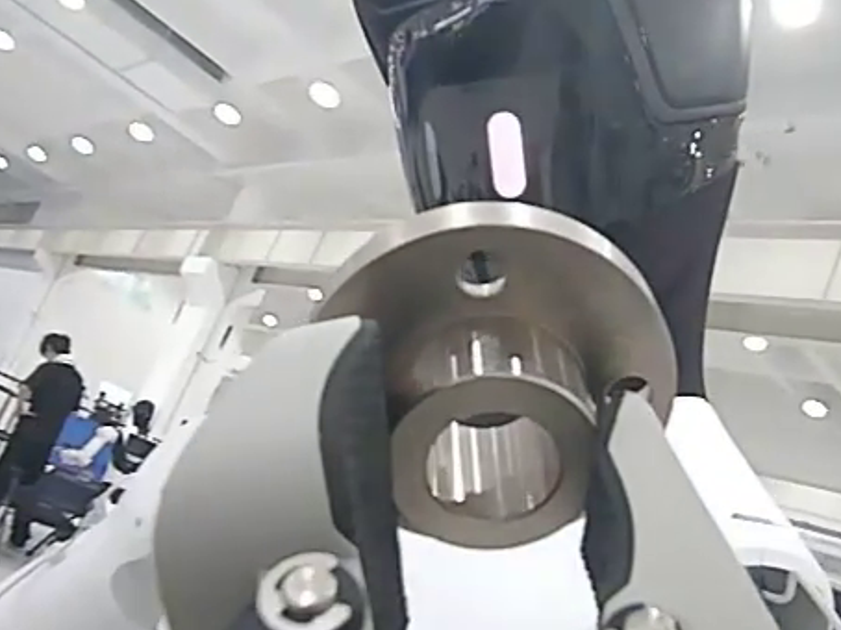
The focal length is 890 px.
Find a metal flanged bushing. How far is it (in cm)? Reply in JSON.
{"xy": [512, 315], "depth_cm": 13.5}
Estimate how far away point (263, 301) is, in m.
8.331
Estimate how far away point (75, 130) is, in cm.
859.7
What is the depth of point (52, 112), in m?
8.469
